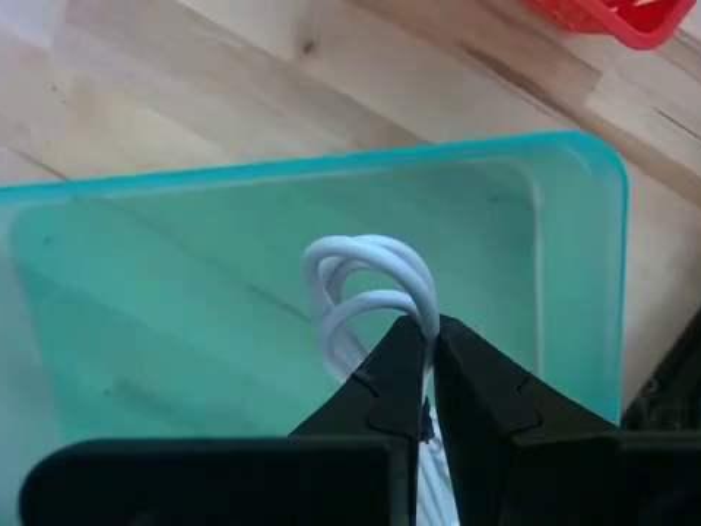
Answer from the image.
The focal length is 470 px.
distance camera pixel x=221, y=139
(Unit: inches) about 8.1 in
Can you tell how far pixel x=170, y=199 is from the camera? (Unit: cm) about 21.5 cm
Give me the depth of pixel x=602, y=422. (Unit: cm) about 6.0 cm
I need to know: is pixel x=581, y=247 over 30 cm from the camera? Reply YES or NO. NO
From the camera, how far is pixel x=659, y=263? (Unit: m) about 0.199 m
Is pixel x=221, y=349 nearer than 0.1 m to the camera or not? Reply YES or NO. NO
